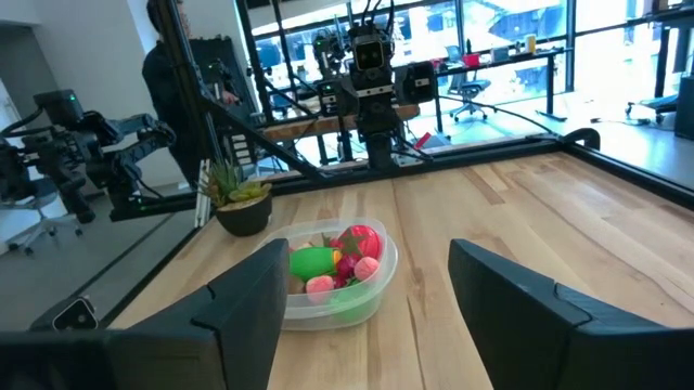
closer one (pixel column 244, row 322, pixel column 512, row 217) ... pixel column 244, row 322
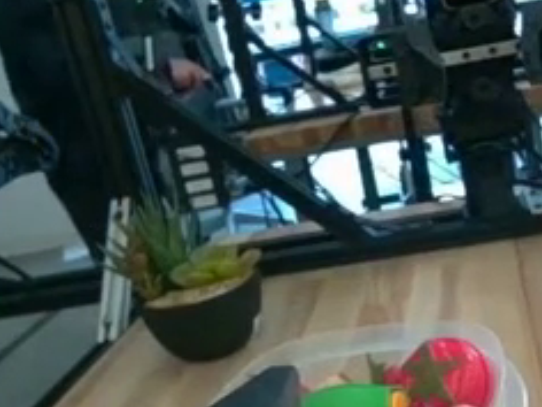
closer one (pixel column 306, row 242, pixel column 249, row 323) ... pixel column 249, row 323
